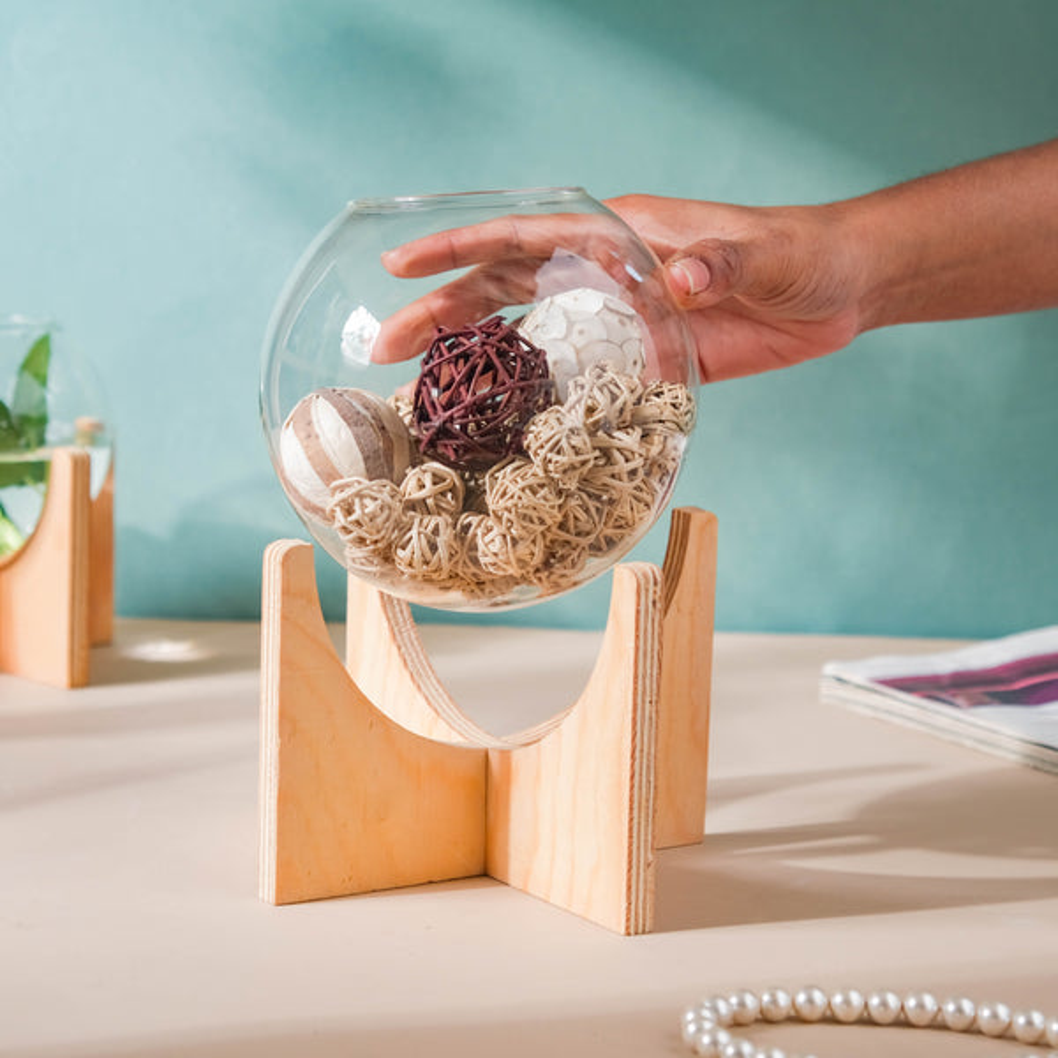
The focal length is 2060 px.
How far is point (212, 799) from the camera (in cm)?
87.2
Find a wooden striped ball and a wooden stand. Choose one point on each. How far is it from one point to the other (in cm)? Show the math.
Wooden striped ball: at (339, 445), depth ≈ 69.7 cm
Wooden stand: at (471, 783), depth ≈ 80.1 cm
Gap across the image ≈ 13.4 cm
Depth gap = 80.1 - 69.7 = 10.4 cm
Straight-line distance = sqrt(gap across the image^2 + depth gap^2) = sqrt(13.4^2 + 10.4^2) = 17.0 cm
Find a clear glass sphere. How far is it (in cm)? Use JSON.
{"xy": [476, 394], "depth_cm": 68.2}
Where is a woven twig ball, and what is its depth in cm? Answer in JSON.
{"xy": [478, 394], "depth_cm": 68.2}
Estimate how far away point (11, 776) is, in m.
0.892
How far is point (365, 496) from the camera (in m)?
0.696
